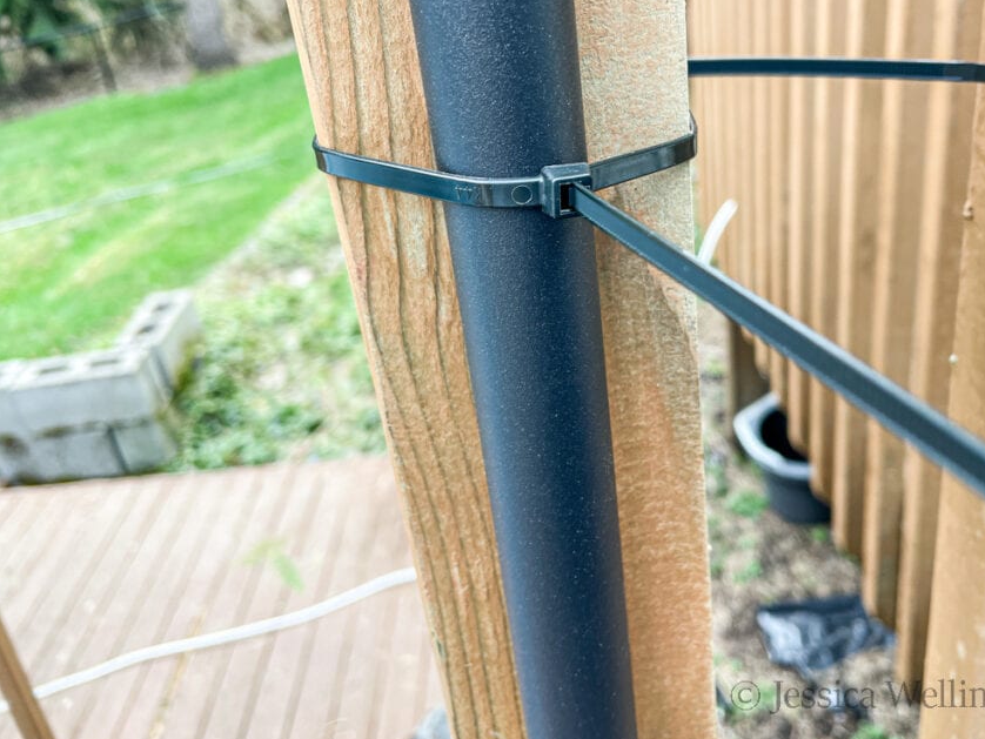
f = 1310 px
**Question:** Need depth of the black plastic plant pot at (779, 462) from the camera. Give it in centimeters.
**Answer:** Roughly 295.3 centimeters.

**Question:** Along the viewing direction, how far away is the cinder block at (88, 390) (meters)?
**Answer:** Approximately 3.264 meters.

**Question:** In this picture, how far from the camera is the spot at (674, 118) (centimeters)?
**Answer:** 126.6 centimeters, roughly.

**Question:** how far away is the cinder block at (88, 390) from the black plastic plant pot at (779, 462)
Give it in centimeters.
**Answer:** About 171.4 centimeters, straight-line.

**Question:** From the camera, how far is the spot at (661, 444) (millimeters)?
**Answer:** About 1324 millimeters from the camera.

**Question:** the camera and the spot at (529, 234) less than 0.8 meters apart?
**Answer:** no

